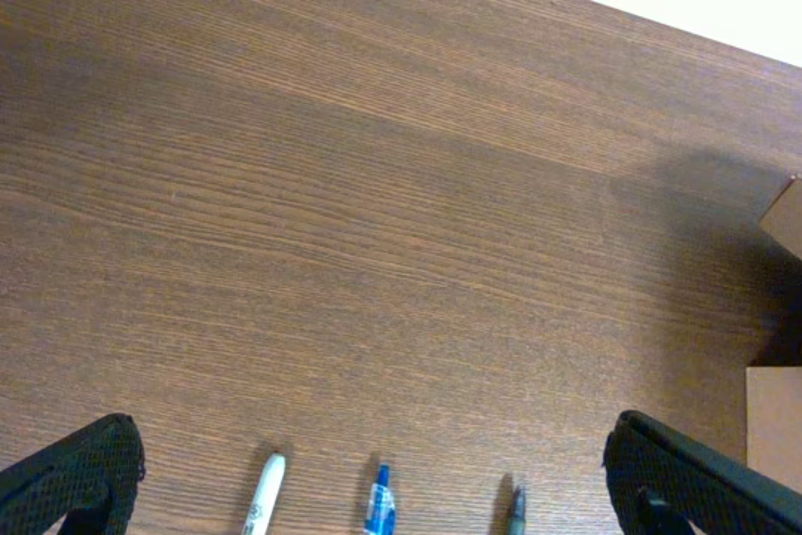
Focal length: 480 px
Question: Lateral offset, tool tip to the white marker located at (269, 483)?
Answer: 5.7 cm left

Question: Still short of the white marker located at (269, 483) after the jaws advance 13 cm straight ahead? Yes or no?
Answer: no

